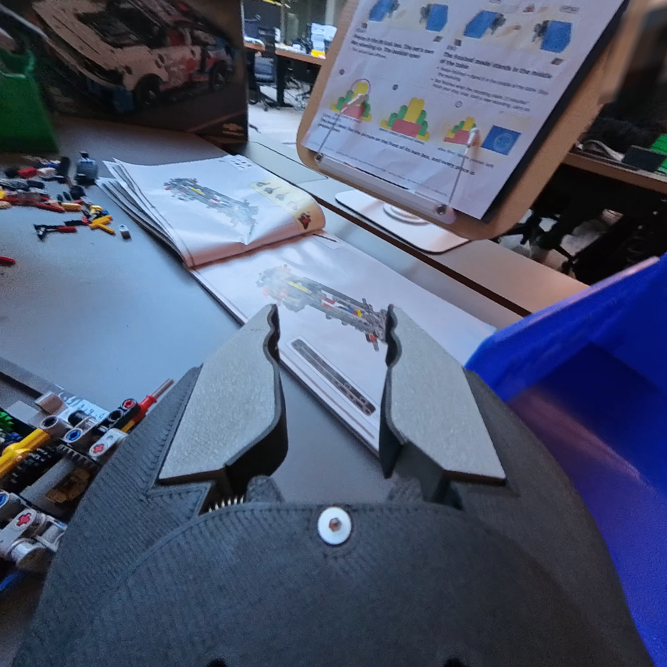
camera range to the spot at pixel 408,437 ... 70mm
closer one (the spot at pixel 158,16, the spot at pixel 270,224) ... the spot at pixel 270,224
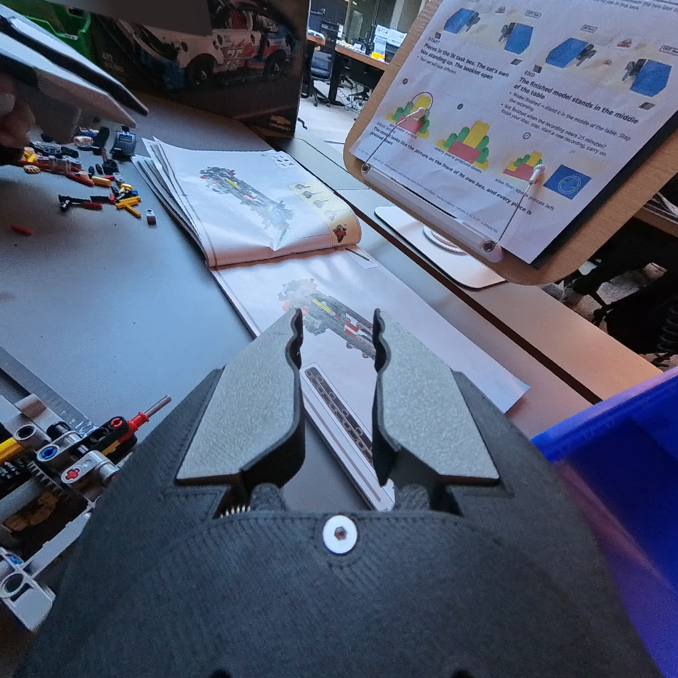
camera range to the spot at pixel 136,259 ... 262mm
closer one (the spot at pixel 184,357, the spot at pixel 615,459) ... the spot at pixel 184,357
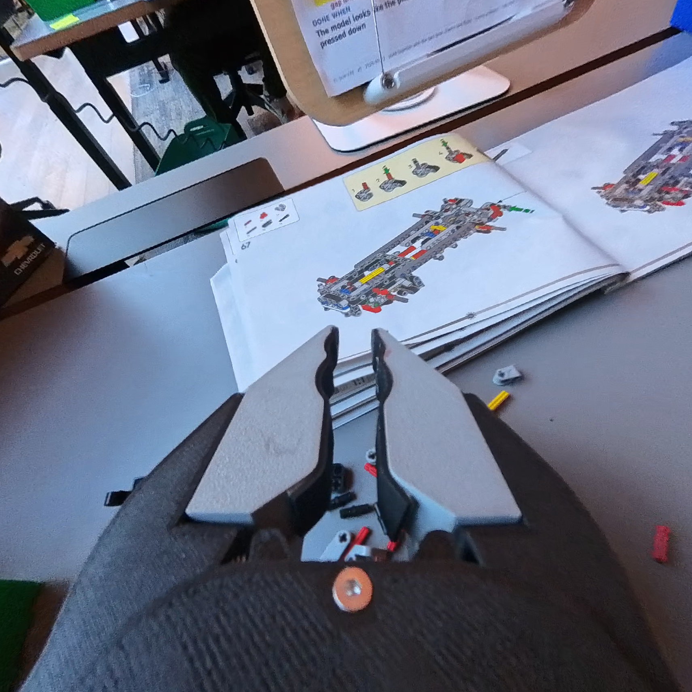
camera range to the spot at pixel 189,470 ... 72mm
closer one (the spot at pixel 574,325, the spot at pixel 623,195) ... the spot at pixel 574,325
